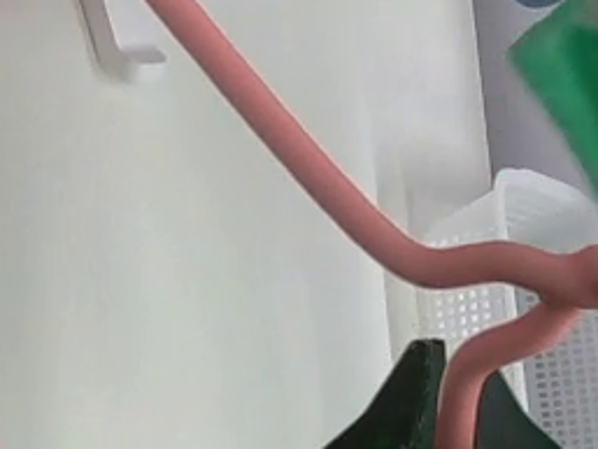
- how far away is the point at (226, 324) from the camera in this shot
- about 62.2 cm
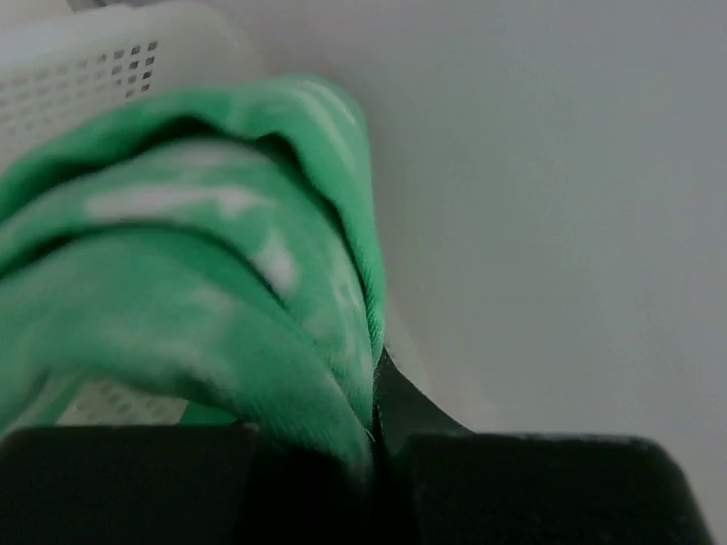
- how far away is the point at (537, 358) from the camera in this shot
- about 29.1 cm
